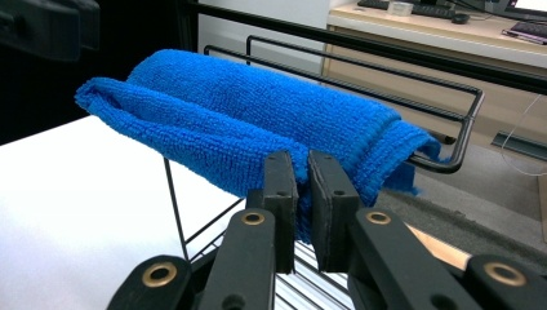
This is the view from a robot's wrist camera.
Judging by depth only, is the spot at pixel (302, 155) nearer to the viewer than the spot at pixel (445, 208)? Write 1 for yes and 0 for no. 1
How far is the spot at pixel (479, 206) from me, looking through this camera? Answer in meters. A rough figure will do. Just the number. 1.36
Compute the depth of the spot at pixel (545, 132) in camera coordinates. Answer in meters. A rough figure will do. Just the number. 1.03
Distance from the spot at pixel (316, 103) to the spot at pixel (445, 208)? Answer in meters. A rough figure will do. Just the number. 1.50
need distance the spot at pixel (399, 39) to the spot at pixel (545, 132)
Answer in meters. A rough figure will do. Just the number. 0.64
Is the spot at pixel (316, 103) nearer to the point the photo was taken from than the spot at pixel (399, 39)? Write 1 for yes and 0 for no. 1
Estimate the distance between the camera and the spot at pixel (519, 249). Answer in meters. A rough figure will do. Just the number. 1.17
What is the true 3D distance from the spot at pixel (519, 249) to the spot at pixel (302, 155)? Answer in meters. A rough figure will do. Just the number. 1.53
